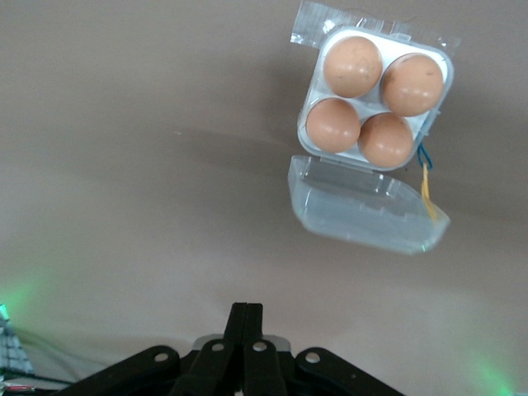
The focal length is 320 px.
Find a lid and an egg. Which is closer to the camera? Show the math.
Lid: pixel (341, 202), depth ≈ 24.8 cm
Egg: pixel (352, 68), depth ≈ 22.0 cm
Comparison: 22.0 < 24.8
Answer: egg
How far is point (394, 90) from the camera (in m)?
0.231
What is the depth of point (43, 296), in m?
0.464
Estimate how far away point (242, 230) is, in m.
0.373
